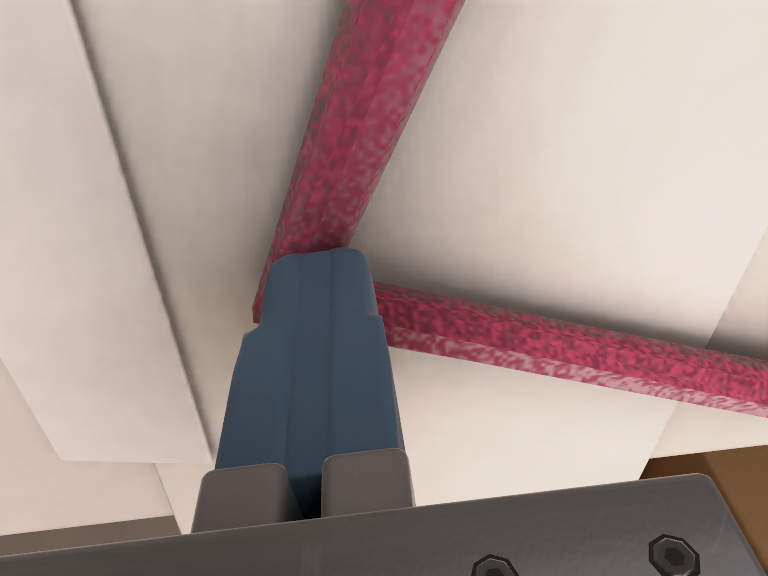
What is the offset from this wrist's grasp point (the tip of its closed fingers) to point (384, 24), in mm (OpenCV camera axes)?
(12, -49, -36)

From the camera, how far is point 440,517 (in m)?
0.064

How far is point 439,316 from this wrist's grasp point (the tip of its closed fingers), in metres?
0.026

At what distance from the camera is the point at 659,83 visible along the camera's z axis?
11.9 centimetres

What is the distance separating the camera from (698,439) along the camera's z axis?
8.03 inches

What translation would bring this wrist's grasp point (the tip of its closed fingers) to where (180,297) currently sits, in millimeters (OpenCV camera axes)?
(-40, -4, 17)

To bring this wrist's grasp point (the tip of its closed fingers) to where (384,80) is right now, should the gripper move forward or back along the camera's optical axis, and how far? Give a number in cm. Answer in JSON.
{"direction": "back", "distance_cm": 3.2}

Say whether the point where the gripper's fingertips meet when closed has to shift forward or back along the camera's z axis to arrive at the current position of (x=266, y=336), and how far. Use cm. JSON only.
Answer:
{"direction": "back", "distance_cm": 3.1}

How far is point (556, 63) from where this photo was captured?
116 mm

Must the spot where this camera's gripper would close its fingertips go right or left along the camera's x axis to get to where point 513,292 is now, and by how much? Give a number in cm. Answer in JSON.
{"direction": "right", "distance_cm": 4.5}

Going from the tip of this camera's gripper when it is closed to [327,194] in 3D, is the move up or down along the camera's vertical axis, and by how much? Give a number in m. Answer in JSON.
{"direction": "up", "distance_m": 0.025}

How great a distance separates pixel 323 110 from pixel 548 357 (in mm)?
82

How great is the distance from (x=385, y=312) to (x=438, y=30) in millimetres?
63

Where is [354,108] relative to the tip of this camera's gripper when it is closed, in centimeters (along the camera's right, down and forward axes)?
(0.6, -3.8, -2.8)

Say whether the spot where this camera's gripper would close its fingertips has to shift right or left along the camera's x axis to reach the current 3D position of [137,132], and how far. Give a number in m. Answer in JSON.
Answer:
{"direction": "left", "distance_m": 0.039}

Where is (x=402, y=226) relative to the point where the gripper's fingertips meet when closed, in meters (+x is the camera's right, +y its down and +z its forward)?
(0.016, -0.021, 0.007)

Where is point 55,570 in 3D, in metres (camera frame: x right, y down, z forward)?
(-0.036, 0.031, 0.064)

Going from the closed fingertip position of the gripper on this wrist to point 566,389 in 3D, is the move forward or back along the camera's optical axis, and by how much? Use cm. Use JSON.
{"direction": "forward", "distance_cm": 4.8}

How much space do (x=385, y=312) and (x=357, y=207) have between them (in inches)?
1.19

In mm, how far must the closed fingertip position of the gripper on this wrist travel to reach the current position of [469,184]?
43
